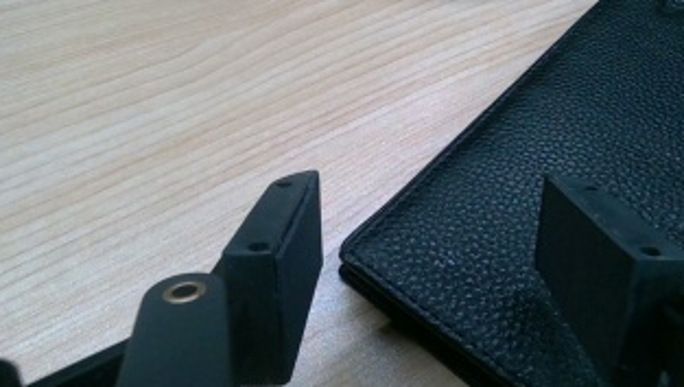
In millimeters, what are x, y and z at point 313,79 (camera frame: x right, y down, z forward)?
(-11, -44, 186)

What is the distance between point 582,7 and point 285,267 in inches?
8.10

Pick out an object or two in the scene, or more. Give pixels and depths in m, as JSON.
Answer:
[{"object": "wallet", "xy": [621, 182], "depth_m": 0.130}]

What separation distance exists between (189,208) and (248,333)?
0.277ft

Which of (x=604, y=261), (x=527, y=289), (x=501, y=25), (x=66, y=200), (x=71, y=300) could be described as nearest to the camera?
(x=604, y=261)

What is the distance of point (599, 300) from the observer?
0.074 metres

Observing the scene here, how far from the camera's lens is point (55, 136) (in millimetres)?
174

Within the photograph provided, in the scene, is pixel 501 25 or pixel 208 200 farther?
pixel 501 25

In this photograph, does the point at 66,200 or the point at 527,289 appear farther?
the point at 66,200

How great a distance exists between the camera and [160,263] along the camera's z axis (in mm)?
140

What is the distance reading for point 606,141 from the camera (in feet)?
0.459

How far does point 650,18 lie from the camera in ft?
0.569

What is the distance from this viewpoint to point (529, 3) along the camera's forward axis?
212 millimetres

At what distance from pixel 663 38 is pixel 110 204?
0.203m

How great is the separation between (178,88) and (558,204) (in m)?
0.149

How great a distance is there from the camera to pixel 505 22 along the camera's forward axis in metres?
0.204

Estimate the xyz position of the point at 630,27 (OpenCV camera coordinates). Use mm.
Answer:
(111, -64, 171)

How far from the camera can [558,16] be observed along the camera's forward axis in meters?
0.205
